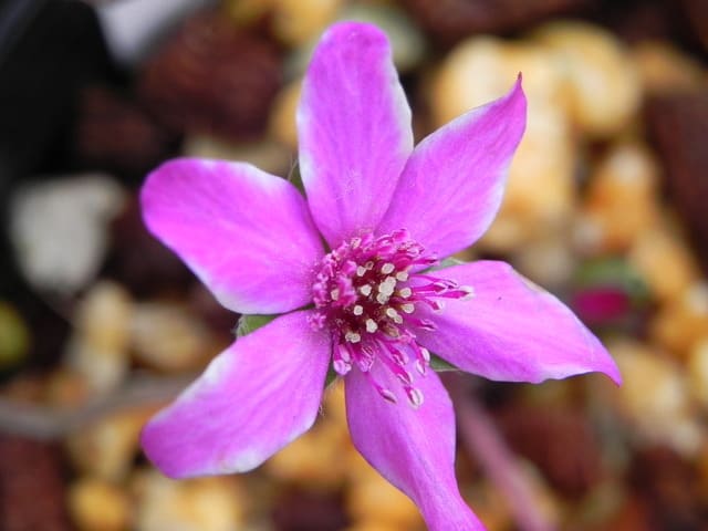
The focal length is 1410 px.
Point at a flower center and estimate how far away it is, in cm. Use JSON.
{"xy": [379, 308], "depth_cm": 7.0}
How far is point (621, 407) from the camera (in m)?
0.110
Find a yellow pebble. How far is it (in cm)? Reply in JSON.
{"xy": [594, 75], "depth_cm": 10.9}
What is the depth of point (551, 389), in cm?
11.2
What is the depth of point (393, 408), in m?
0.067
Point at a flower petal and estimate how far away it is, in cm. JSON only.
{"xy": [351, 131], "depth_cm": 6.6}
